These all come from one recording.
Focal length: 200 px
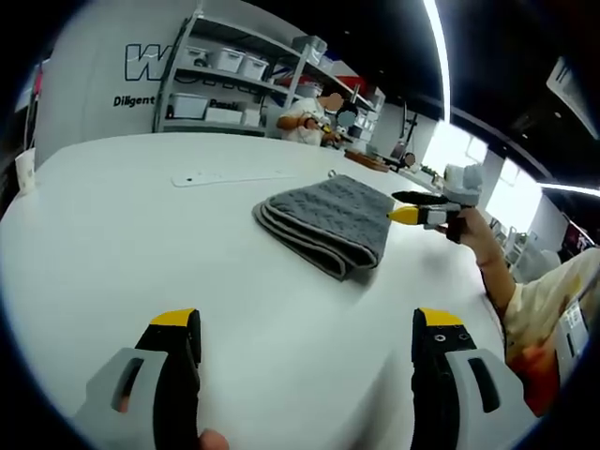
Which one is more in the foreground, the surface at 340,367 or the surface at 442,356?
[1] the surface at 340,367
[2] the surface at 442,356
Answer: 2
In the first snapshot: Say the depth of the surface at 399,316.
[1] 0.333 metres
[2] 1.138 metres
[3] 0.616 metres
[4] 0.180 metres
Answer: 4
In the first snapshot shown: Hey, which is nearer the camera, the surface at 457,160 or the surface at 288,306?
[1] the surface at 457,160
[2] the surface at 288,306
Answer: 2
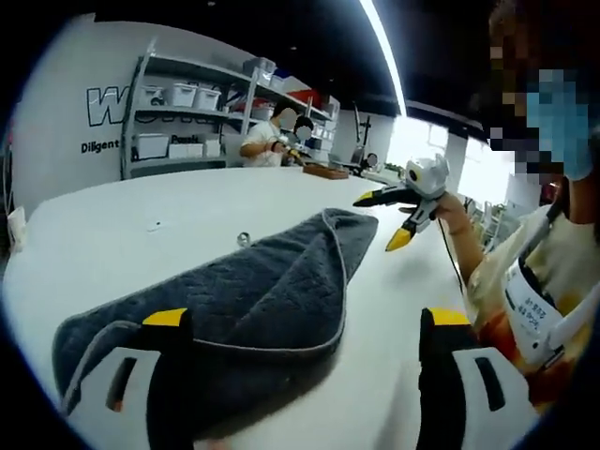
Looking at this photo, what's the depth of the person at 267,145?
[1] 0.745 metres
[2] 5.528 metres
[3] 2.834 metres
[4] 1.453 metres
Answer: 4
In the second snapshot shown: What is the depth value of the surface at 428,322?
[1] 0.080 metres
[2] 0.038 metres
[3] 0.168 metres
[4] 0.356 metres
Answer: 1
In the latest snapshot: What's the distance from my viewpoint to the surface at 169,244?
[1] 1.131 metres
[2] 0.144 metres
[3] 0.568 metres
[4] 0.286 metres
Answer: 4
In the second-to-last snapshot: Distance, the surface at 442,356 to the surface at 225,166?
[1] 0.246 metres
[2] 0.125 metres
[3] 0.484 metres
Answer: 3
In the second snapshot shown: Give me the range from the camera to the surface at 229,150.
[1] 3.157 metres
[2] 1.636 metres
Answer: 2
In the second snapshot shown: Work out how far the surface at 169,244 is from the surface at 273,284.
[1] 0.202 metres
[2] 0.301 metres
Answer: 1
